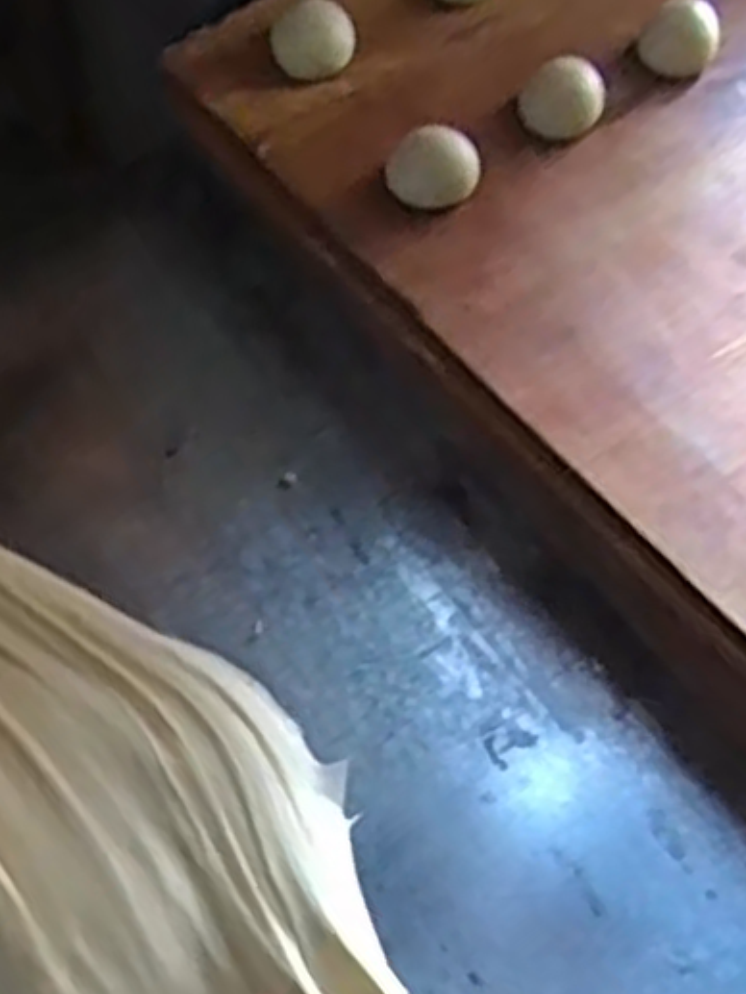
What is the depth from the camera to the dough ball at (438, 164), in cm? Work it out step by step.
Edge pixels: (383, 169), (481, 169)
True size parallel to the image plane ≈ 5.0 cm
Apparent size = 481 - 383 = 98 px
Focal length ≈ 1260 px
Distance from the camera = focal length · true size / apparent size = 1260 · 5.0 / 98 = 64.3 cm
